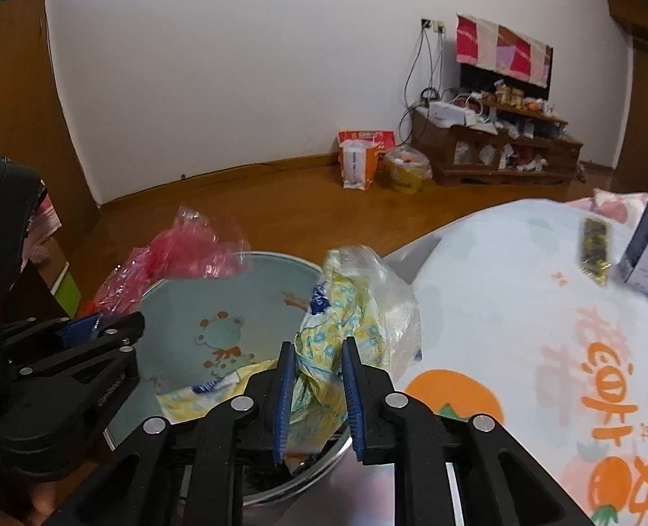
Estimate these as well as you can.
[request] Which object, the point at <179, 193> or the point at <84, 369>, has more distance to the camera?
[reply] The point at <179, 193>
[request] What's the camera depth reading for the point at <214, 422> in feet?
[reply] About 0.2 feet
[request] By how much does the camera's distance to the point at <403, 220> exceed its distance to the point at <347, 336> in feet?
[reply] About 4.1 feet
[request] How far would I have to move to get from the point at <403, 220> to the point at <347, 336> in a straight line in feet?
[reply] About 4.4 feet
